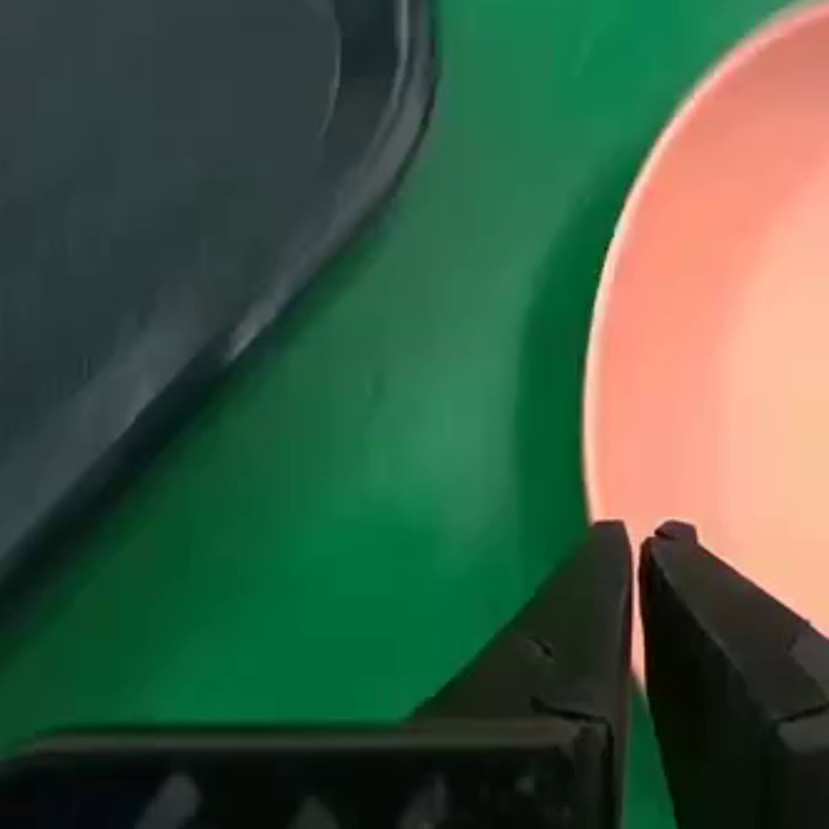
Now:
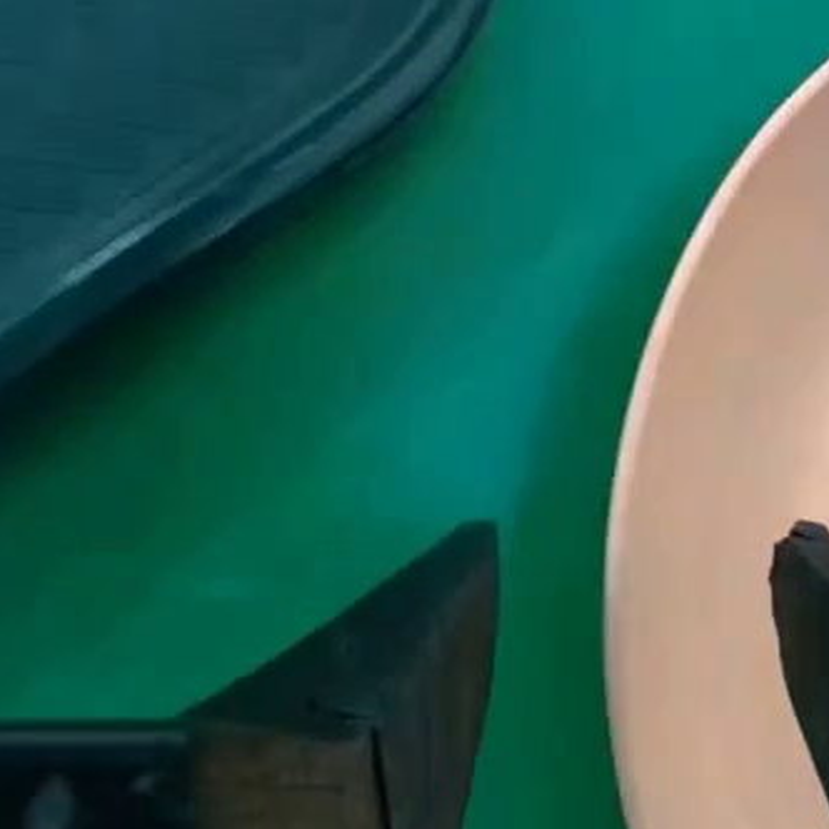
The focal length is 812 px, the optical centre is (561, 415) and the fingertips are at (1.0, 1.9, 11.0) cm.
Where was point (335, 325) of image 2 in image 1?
[349, 358]
